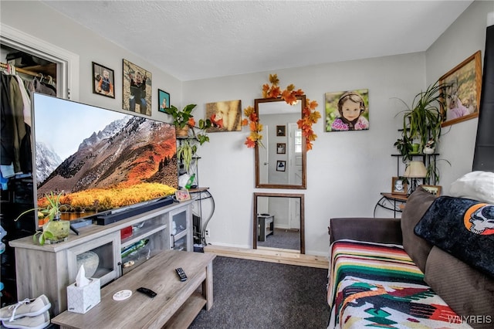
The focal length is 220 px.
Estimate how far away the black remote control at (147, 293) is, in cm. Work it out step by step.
Opposite edges: (138, 287), (156, 296)
Actual span across the view ≈ 11.2 cm
Span in the image = sqrt((156 - 138)^2 + (296 - 287)^2) = 20 px
Depth = focal length * actual span / span in the image = 220 * 11.2 / 20 = 123.2 cm
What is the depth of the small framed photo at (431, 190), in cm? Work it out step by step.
Opposite edges: (420, 186), (441, 189)
Actual span across the view ≈ 18.8 cm
Span in the image = sqrt((441 - 420)^2 + (189 - 186)^2) = 21 px
Depth = focal length * actual span / span in the image = 220 * 18.8 / 21 = 197.0 cm
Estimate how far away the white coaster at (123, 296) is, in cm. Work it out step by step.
Opposite edges: (112, 298), (132, 292)
Actual span across the view ≈ 11.9 cm
Span in the image = sqrt((132 - 112)^2 + (298 - 292)^2) = 21 px
Depth = focal length * actual span / span in the image = 220 * 11.9 / 21 = 124.7 cm
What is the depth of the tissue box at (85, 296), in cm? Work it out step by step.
Opposite edges: (89, 279), (89, 310)
Actual span across the view ≈ 15.9 cm
Span in the image = 310 - 279 = 31 px
Depth = focal length * actual span / span in the image = 220 * 15.9 / 31 = 112.8 cm
